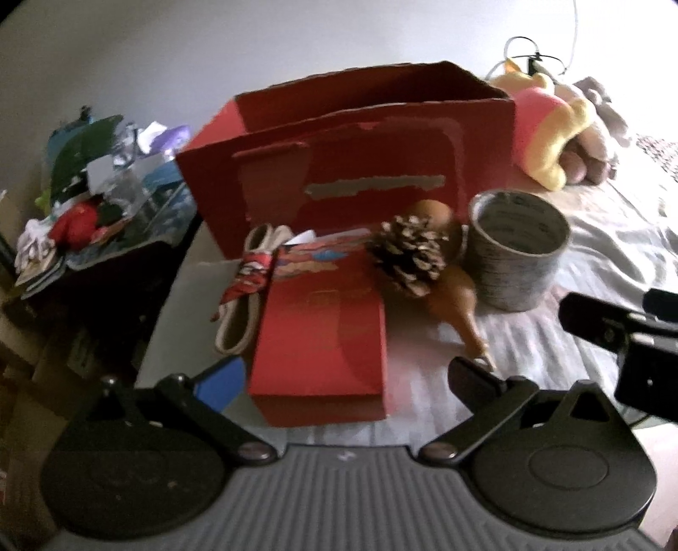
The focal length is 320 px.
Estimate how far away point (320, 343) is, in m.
0.185
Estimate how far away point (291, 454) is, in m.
0.057
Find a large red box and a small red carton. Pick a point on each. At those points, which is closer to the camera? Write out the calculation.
Large red box: pixel (333, 151), depth ≈ 23.1 cm
Small red carton: pixel (318, 364), depth ≈ 17.5 cm
Depths: 17.5 < 23.1
Answer: small red carton
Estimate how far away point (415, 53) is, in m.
0.608
